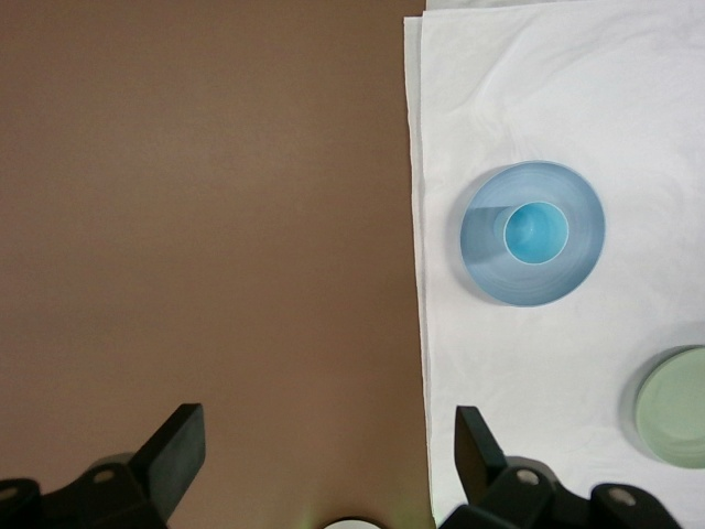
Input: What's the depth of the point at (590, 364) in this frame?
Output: 63.8 cm.
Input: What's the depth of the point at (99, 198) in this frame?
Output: 58.9 cm.
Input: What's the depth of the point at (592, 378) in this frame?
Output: 64.3 cm.
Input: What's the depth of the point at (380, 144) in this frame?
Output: 57.4 cm.
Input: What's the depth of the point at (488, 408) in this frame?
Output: 65.2 cm.
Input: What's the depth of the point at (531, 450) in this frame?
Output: 66.6 cm.
